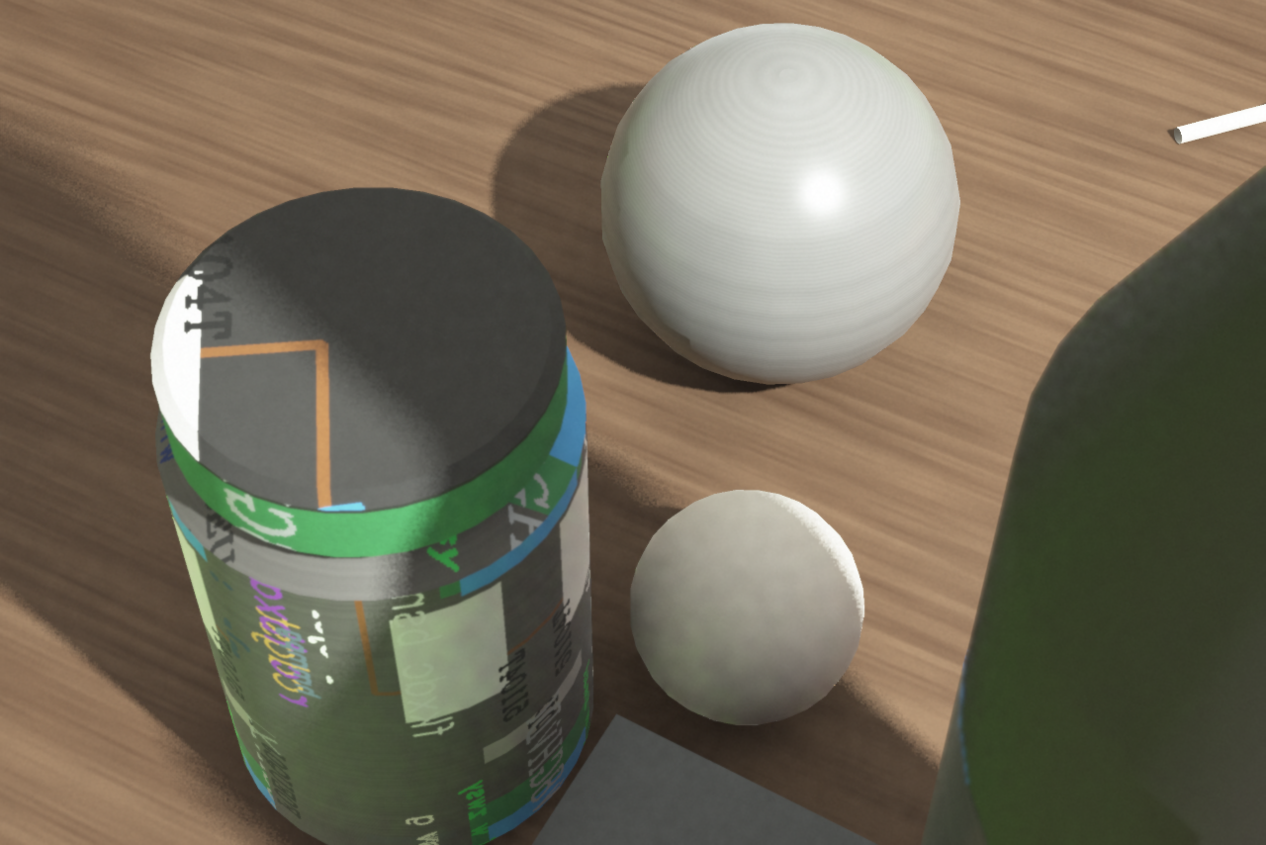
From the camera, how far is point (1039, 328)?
approximately 17.3 inches

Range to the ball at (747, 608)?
approximately 14.1 inches

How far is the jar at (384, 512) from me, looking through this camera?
approximately 11.4 inches

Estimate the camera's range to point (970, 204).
approximately 18.1 inches

